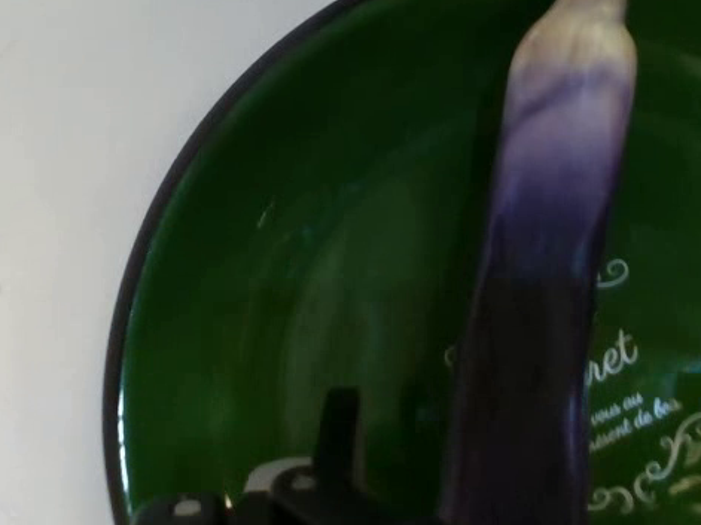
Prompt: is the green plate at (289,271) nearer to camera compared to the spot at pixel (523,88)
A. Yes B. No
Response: B

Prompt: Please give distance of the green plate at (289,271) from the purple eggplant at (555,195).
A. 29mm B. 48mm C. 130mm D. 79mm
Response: D

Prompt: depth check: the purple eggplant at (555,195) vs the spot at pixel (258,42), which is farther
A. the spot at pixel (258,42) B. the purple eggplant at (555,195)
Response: A

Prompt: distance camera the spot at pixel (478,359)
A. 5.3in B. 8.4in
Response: B

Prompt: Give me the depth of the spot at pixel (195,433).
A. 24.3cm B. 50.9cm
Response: A

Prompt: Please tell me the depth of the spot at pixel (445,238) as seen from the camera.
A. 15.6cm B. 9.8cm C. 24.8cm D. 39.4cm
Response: C

